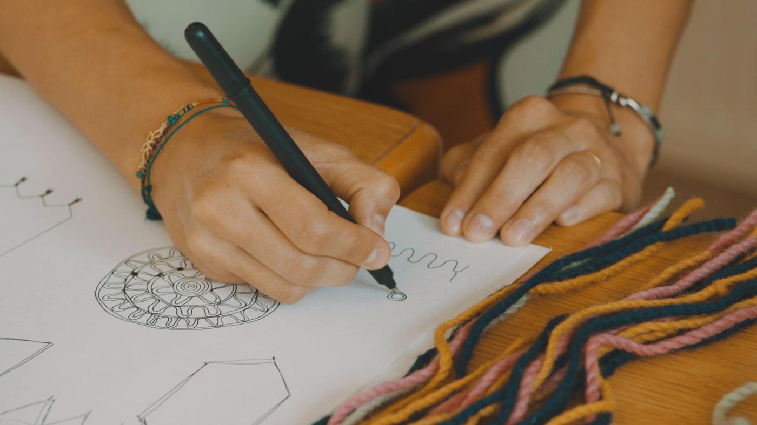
> What's the distance between the black pen seen at (268, 126) and the black cord bracelet seen at (609, 102)? Use a full sentence.
The estimated distance from the black cord bracelet seen at (609, 102) to the black pen seen at (268, 126) is 224 millimeters.
> What's the distance between the beaded bracelet seen at (160, 143) and the spot at pixel (244, 226)? Use a full sentence.
The estimated distance from the spot at pixel (244, 226) to the beaded bracelet seen at (160, 143) is 75 millimeters.
> What's the distance between the spot at pixel (1, 316) and the spot at pixel (599, 93)? Use a full sentence.
The estimated distance from the spot at pixel (599, 93) to the spot at pixel (1, 316) is 309 millimeters.
> The beaded bracelet seen at (160, 143) and the black cord bracelet seen at (609, 102): which one is nearer to the camera? Use a full sentence.
From the camera's viewpoint, the closer of the beaded bracelet seen at (160, 143) and the black cord bracelet seen at (609, 102) is the beaded bracelet.
> What's the distance to the black pen from the camera position? Use a full sentence.
The distance between the lens and the black pen is 362 millimeters.
> Is the spot at pixel (215, 57) nearer the camera than the spot at pixel (599, 93), or is it the reverse? Use a full sentence.
Of the spot at pixel (215, 57) and the spot at pixel (599, 93), the one in front from the camera's view is the spot at pixel (215, 57).
> Give me the depth of the spot at pixel (1, 316). Use a full sentence.
The distance between the lens and the spot at pixel (1, 316) is 378 millimeters.
